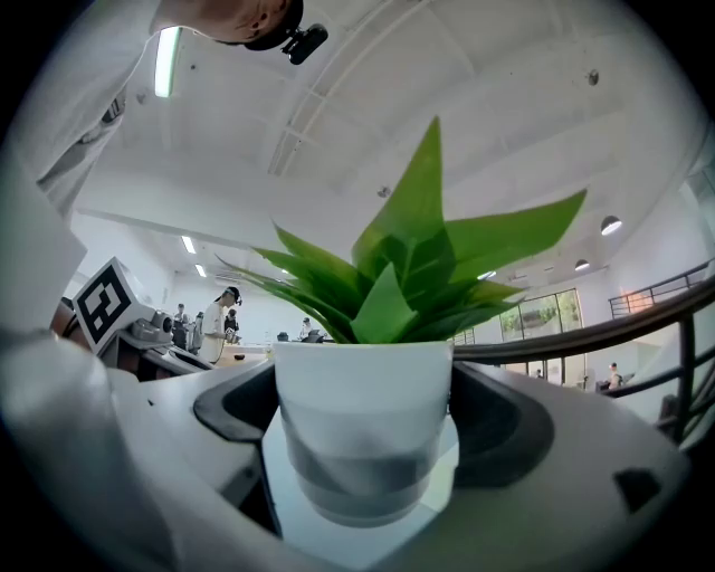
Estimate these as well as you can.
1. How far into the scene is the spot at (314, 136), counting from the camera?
Its depth is about 72.7 inches.
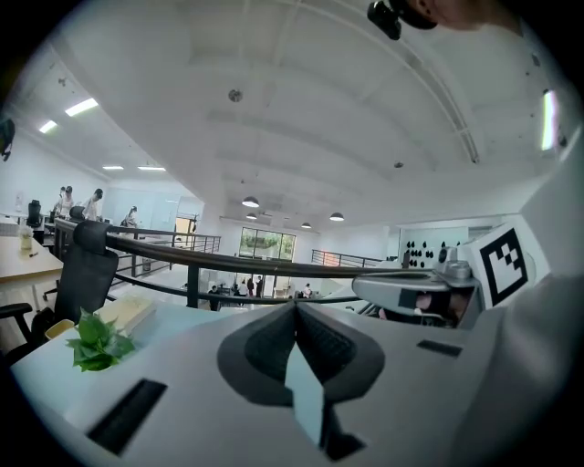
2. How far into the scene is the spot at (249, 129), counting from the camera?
Its depth is about 107.0 inches.
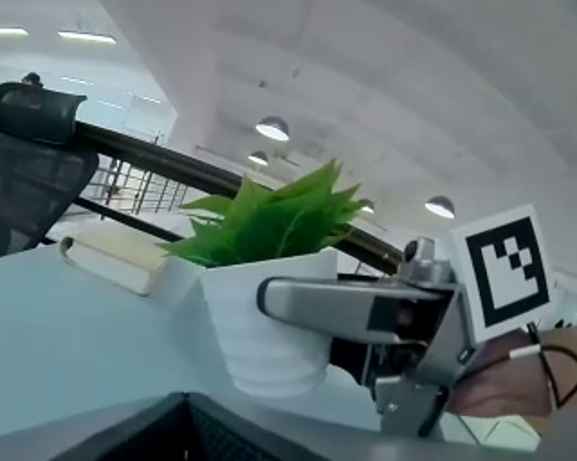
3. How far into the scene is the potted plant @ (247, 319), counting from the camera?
Its depth is about 6.7 inches.
